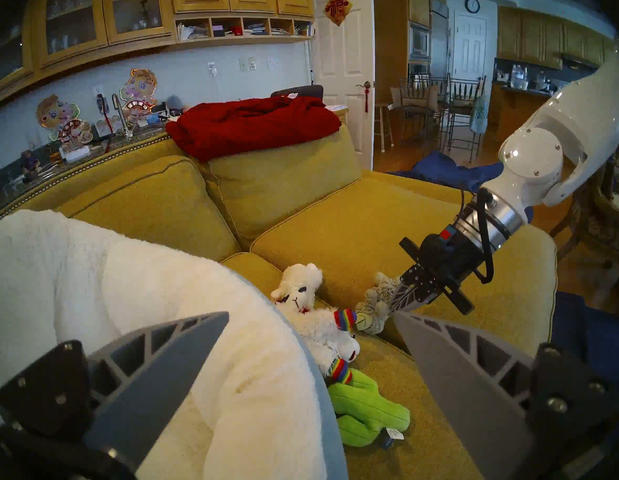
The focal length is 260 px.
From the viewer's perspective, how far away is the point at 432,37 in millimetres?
3325

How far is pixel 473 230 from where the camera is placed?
31.8cm

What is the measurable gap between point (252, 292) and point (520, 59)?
18.398 ft

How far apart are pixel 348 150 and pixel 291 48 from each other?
205.9 cm

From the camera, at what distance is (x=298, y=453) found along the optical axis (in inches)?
5.44

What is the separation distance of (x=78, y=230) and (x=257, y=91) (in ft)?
7.895

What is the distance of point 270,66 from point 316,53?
0.597 m

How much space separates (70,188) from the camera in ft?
1.848

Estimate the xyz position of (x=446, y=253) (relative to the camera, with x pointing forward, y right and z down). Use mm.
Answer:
(305, 169, 16)

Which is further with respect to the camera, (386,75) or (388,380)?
(386,75)

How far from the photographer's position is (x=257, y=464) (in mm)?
133

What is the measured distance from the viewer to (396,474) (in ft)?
0.798

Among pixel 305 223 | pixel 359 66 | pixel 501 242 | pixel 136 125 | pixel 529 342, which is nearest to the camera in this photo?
pixel 501 242

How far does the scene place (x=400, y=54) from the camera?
116.64 inches

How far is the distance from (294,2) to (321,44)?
594 millimetres

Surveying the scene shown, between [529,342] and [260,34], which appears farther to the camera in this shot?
[260,34]

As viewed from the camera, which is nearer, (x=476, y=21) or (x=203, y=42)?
(x=203, y=42)

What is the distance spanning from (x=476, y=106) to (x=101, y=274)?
11.381 ft

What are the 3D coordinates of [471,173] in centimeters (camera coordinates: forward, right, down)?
(250.8, 169.0, -69.3)

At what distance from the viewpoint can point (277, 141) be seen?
759 millimetres

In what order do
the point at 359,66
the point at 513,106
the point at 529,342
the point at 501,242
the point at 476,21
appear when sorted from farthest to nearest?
the point at 476,21
the point at 513,106
the point at 359,66
the point at 529,342
the point at 501,242

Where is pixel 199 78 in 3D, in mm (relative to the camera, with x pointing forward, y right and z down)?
(1834, -848, -1252)

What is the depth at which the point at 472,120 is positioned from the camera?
8.698 ft
